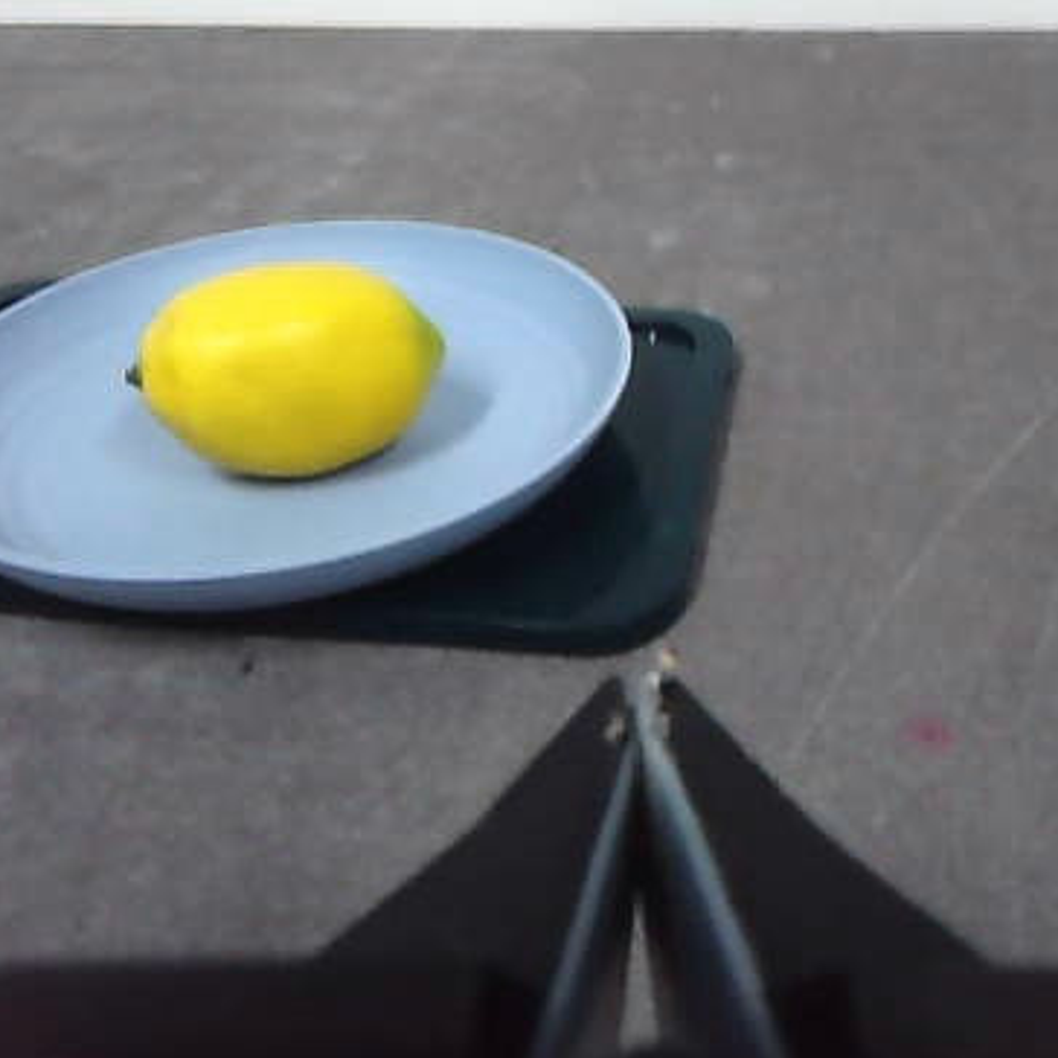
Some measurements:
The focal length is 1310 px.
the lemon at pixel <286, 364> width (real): 3.0 inches
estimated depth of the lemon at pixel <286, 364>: 13.0 inches
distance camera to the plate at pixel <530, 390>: 15.3 inches
